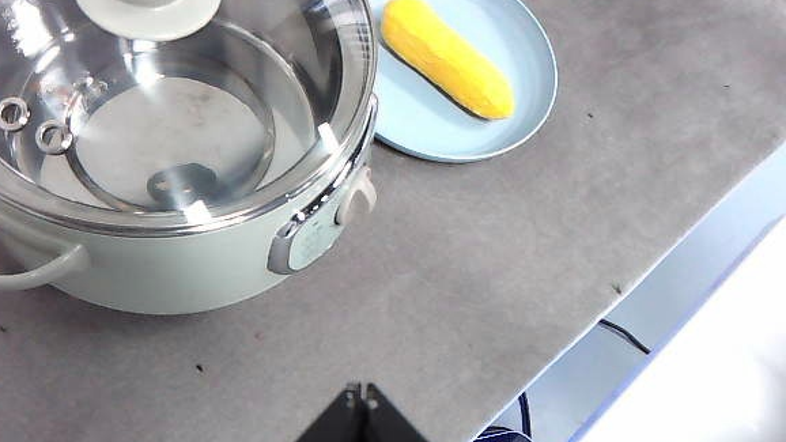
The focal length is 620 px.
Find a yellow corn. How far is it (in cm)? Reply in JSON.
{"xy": [415, 33], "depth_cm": 49.2}
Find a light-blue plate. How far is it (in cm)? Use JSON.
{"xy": [422, 121], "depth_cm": 49.6}
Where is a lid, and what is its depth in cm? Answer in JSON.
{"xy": [143, 135], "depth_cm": 42.9}
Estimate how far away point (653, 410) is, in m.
0.445
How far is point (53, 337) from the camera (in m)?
0.398
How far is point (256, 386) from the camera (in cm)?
40.7
